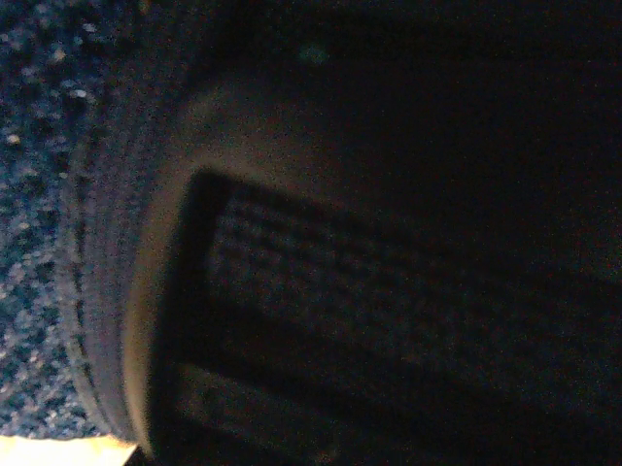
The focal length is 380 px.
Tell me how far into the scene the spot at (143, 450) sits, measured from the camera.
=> About 57mm
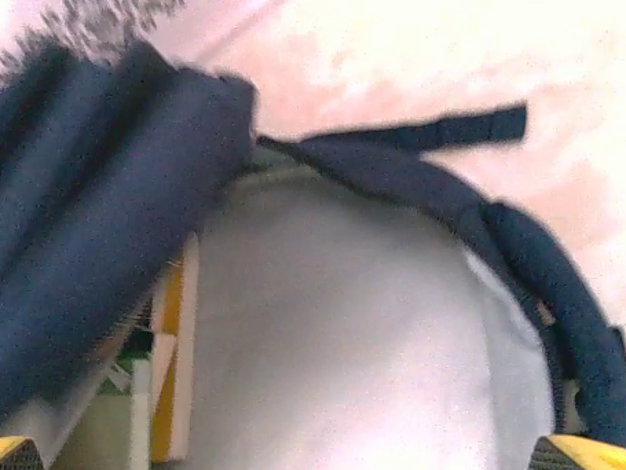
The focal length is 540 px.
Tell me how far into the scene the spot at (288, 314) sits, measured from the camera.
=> About 338mm
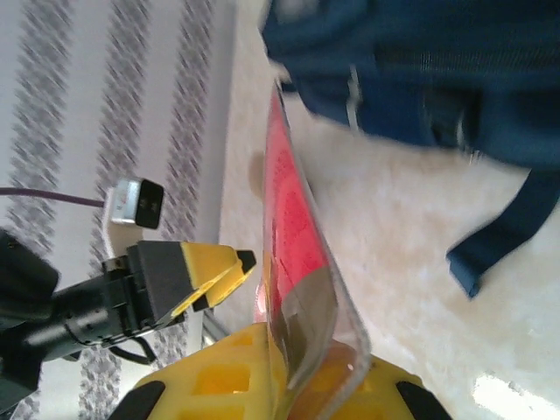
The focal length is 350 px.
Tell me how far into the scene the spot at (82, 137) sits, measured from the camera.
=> About 654mm
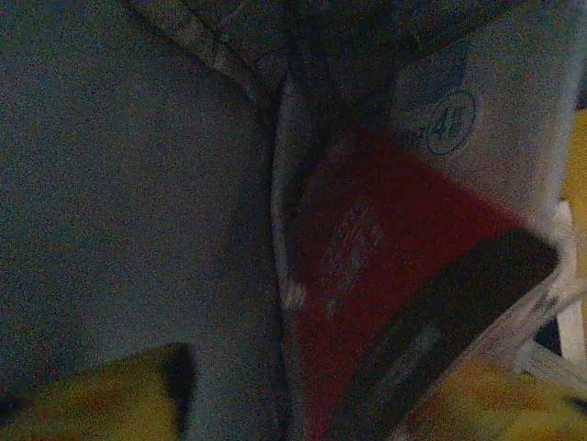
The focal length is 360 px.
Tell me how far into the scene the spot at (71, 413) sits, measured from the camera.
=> About 63mm
